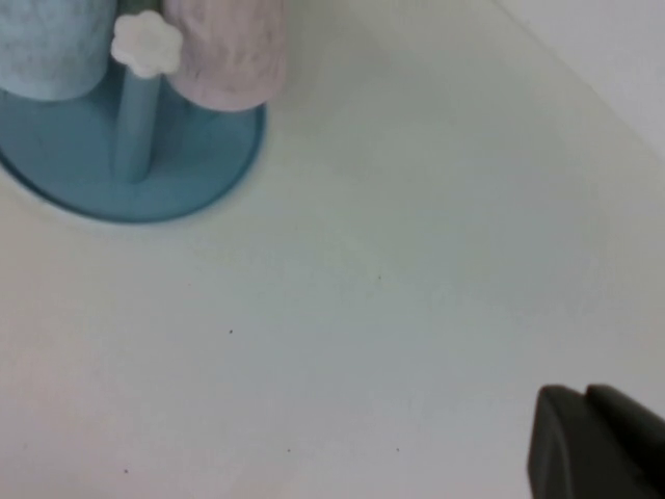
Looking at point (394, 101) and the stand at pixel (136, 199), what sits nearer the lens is the stand at pixel (136, 199).
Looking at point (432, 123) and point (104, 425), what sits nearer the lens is point (104, 425).
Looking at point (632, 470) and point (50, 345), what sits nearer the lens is point (632, 470).
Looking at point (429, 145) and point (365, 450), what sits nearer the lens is point (365, 450).
